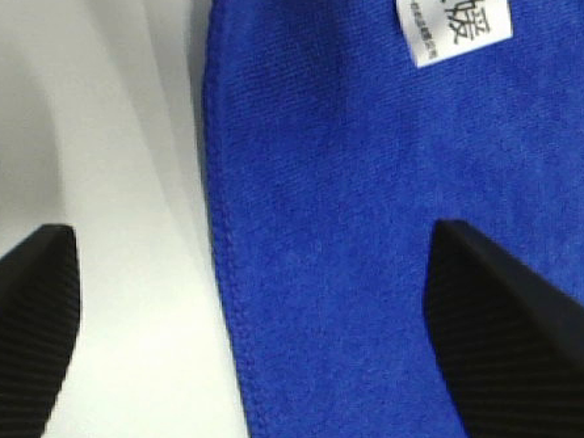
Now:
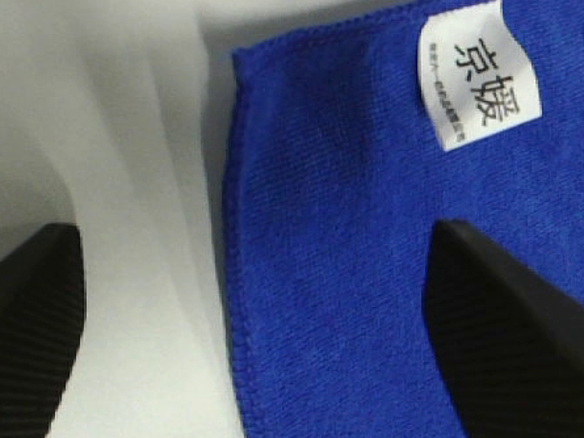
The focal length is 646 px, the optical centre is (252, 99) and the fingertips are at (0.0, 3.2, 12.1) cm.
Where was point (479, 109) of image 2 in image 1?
[451, 28]
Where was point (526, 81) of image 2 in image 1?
[497, 3]
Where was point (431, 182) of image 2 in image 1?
[406, 101]
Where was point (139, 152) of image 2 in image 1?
[126, 52]
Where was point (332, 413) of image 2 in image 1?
[309, 312]
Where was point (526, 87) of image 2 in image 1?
[498, 8]
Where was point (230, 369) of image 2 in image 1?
[212, 262]
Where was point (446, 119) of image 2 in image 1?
[420, 37]
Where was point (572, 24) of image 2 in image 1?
out of view
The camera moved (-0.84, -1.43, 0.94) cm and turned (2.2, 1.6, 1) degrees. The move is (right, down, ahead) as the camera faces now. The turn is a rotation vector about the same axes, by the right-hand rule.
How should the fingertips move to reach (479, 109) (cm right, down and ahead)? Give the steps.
Same point in image 1: (451, 28)
Lens distortion: small
With the camera's turn undone = (451, 28) rotated by (-2.2, -1.6, -1) degrees = (430, 50)
Parallax in y = 50 - 109 = -59 px
Pixels from centre = 50 - 99 = -49 px
Depth = (focal length * move down - pixels from centre * move ahead) / parallax = (646 * (-1.43) - (-49) * 0.94) / (-59) = (-923.78 - (-46.06)) / (-59) = -877.72 / (-59) = 14.9 cm
Right of the camera = (x - centre x) * depth / focal length = (479 - 252) * 14.9 / 646 = 5.2 cm
Down from the camera = (y - centre y) * depth / focal length = (109 - 99) * 14.9 / 646 = 0.2 cm
Offset = (right, down, depth) - fingertips = (5.2, 0.2, 14.9) - (0.0, 3.2, 12.1) = (5.2, -3.0, 2.8) cm
Between the fingers? no
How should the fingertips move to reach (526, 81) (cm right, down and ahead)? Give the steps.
Same point in image 1: (497, 3)
Lens distortion: small
With the camera's turn undone = (497, 3) rotated by (-2.2, -1.6, -1) degrees = (474, 25)
Parallax in y = 25 - 81 = -56 px
Pixels from centre = 25 - 99 = -74 px
Depth = (focal length * move down - pixels from centre * move ahead) / parallax = (646 * (-1.43) - (-74) * 0.94) / (-56) = (-923.78 - (-69.56)) / (-56) = -854.22 / (-56) = 15.3 cm
Right of the camera = (x - centre x) * depth / focal length = (526 - 252) * 15.3 / 646 = 6.5 cm
Down from the camera = (y - centre y) * depth / focal length = (81 - 99) * 15.3 / 646 = -0.4 cm
Offset = (right, down, depth) - fingertips = (6.5, -0.4, 15.3) - (0.0, 3.2, 12.1) = (6.5, -3.6, 3.2) cm
Between the fingers? no
